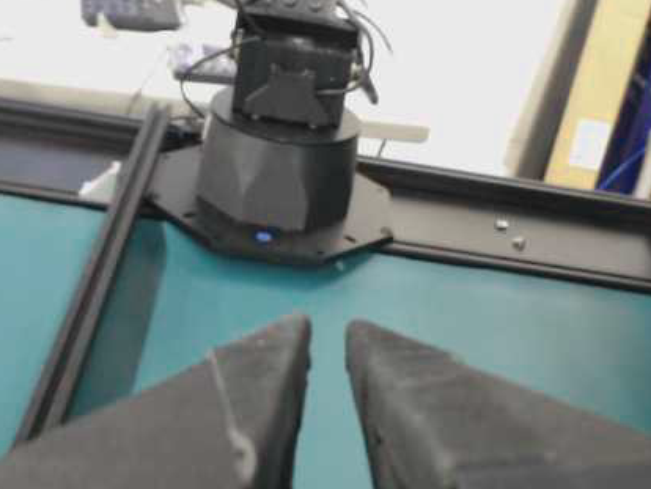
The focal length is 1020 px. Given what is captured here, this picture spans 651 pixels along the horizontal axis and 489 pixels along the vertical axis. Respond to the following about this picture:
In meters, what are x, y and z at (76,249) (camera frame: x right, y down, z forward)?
(-0.186, 0.004, 0.763)

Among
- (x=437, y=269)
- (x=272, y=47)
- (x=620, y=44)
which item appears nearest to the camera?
(x=272, y=47)

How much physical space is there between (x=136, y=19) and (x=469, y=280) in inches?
27.96

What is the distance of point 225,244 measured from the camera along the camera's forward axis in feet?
2.57

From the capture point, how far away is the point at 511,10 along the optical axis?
244.9 cm

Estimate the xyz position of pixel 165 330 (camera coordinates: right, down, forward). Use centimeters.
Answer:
(-10.8, 5.9, 68.9)

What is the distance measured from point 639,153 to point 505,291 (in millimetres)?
1955

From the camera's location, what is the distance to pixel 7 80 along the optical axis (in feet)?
3.79

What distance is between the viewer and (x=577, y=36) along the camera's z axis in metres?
2.47

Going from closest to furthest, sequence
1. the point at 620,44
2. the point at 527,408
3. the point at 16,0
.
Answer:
the point at 527,408 < the point at 16,0 < the point at 620,44

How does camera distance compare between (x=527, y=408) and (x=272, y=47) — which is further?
(x=272, y=47)

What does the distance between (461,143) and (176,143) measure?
1701 millimetres

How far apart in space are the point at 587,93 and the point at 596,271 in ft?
5.47

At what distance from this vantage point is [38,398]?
548 millimetres

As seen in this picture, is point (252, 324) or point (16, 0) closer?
point (252, 324)

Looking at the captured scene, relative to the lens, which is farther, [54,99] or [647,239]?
[54,99]

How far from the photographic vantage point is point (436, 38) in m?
2.45

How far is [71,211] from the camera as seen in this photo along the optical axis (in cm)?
81.2

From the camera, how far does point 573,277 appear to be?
0.86 m

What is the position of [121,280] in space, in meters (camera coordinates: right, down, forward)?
(-0.147, 0.026, 0.734)

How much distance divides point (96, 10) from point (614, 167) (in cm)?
172.7

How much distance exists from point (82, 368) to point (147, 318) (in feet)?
0.35

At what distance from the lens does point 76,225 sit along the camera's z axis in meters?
0.80
